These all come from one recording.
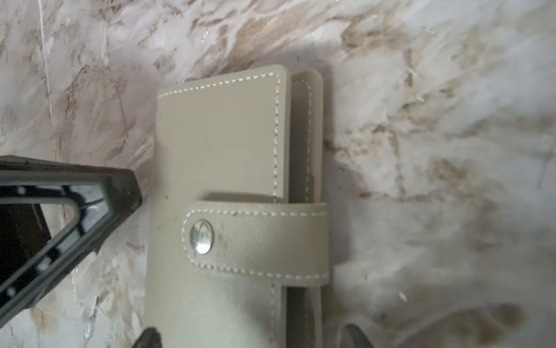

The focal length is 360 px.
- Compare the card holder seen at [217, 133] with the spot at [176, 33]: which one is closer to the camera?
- the card holder seen at [217, 133]
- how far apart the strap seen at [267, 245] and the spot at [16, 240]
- approx. 118 mm
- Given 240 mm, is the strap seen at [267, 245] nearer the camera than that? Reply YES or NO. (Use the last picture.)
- YES
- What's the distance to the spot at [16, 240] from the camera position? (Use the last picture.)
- approx. 149 mm
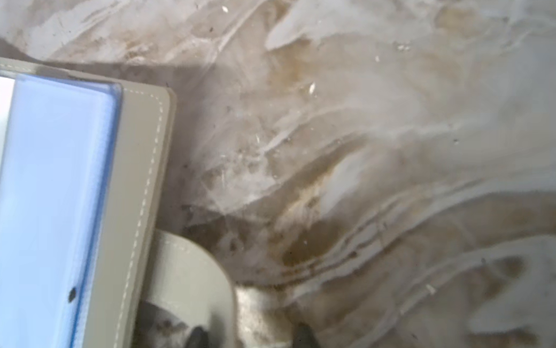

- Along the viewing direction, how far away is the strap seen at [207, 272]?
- approx. 107 mm
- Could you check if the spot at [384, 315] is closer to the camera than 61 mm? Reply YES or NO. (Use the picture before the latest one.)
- NO
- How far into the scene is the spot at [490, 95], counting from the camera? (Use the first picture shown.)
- approx. 95 mm
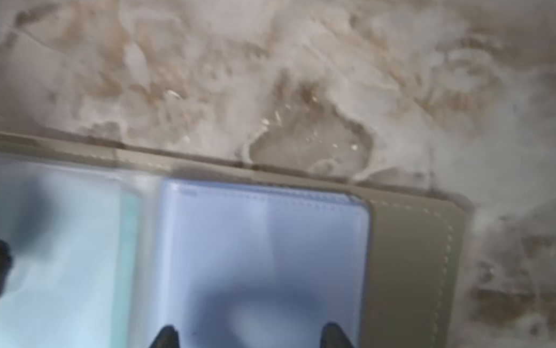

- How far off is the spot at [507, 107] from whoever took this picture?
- approx. 101 mm
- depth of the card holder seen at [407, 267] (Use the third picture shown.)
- approx. 108 mm
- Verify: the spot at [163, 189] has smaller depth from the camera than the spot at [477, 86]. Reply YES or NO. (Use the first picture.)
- NO
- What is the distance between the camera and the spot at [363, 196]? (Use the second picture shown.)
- approx. 107 mm
